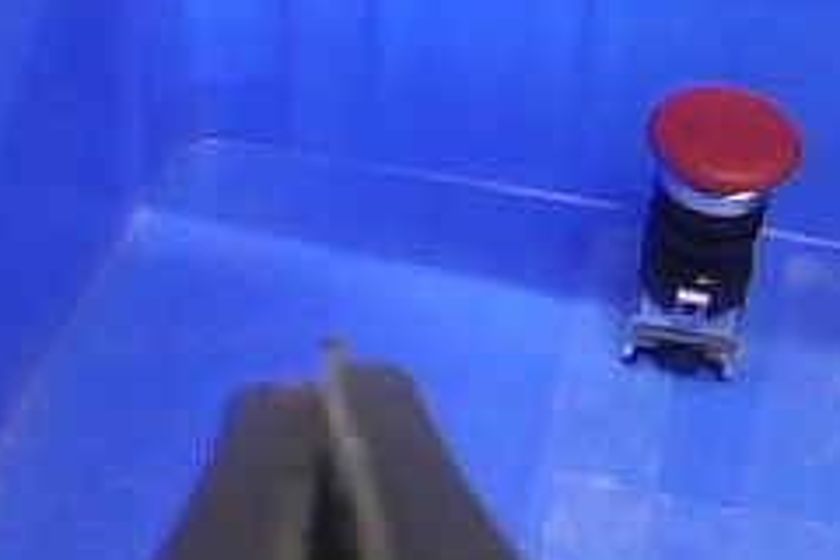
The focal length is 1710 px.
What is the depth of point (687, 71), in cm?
47.9
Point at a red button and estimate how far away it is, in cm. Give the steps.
Location: (726, 141)
Opposite edges: (649, 140), (799, 140)
Size in pixels = 799 - 649 = 150 px
True size ≈ 3.7 cm
Depth = focal length · true size / size in pixels = 1710 · 3.7 / 150 = 42.2 cm
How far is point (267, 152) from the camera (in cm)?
53.7
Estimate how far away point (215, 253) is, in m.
0.50
